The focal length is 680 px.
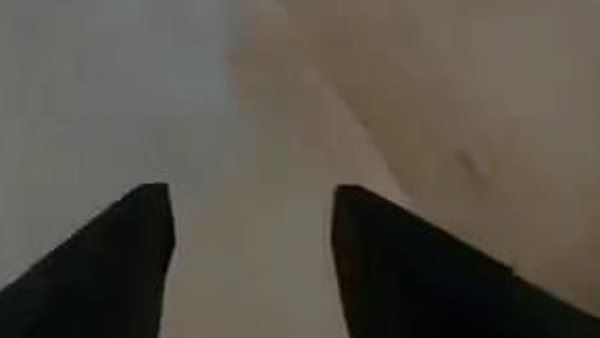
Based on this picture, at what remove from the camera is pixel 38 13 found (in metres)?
0.236

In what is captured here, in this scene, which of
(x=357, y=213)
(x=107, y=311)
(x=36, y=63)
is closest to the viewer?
(x=107, y=311)

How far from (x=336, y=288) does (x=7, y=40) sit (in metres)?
0.151

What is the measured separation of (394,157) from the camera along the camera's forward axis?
0.804 ft

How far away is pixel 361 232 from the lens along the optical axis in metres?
0.100

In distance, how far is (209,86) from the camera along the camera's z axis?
0.241m

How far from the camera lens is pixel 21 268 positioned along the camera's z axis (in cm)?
24.8

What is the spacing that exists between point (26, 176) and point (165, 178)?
5.4 centimetres

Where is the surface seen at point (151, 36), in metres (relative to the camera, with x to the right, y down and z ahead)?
(-0.054, -0.048, 0.238)

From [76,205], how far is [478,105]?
14.8 cm

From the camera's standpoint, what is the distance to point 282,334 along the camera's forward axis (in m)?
0.252

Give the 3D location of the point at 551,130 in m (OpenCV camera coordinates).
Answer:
(0.083, -0.014, 0.245)

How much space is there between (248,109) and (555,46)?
0.347 ft

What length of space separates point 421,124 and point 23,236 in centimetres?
15.1

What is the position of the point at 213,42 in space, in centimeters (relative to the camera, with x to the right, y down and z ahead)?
(-3.1, -4.5, 23.9)

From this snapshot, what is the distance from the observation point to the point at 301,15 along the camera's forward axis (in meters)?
0.238

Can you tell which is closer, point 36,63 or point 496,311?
point 496,311

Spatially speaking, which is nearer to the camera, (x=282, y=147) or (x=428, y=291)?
(x=428, y=291)

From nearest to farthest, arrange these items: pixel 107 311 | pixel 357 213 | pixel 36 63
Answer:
pixel 107 311, pixel 357 213, pixel 36 63

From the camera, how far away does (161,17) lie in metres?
0.237

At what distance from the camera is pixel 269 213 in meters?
0.247

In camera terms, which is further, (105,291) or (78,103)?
(78,103)

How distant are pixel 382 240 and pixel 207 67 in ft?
0.528
